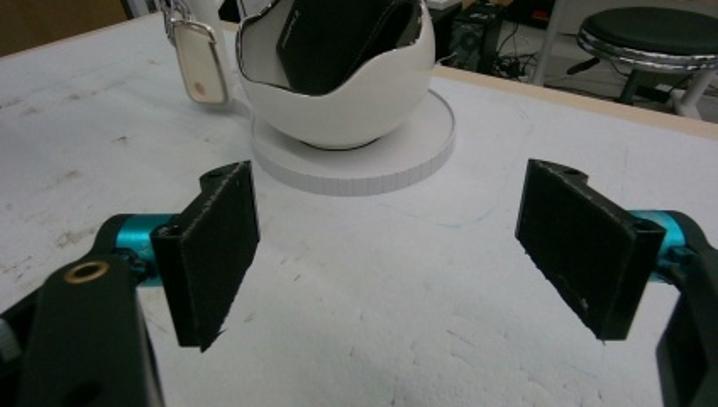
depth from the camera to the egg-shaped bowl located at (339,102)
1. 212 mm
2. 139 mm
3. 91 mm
1
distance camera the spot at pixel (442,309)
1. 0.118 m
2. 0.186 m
2
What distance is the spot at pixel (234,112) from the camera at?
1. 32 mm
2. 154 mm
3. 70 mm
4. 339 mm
4
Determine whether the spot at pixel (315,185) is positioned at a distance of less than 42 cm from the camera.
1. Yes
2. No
1
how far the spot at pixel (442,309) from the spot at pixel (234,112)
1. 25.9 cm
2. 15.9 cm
1
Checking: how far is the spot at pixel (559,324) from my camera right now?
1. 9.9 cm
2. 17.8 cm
2
